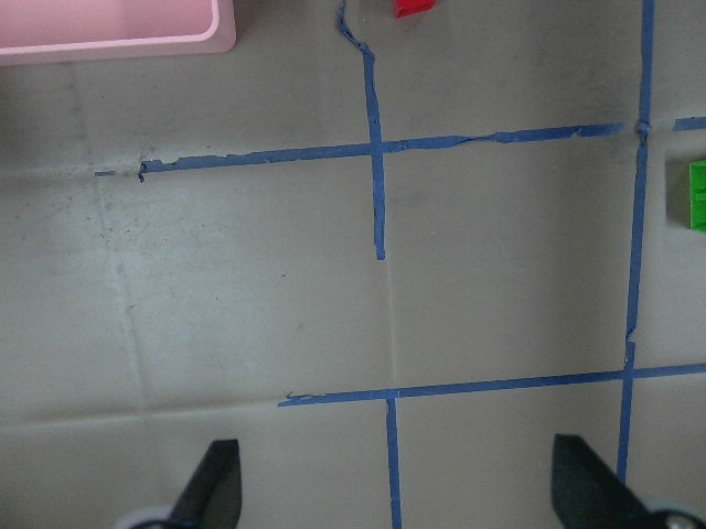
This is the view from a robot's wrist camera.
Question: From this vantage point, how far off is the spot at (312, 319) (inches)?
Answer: roughly 19.4 inches

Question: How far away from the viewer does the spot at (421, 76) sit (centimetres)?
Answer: roughly 44.1 centimetres

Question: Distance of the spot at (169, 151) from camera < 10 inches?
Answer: no

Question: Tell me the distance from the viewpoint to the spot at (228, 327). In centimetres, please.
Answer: roughly 49.3 centimetres

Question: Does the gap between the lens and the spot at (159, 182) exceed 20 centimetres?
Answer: yes

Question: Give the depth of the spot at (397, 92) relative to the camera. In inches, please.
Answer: roughly 17.5 inches

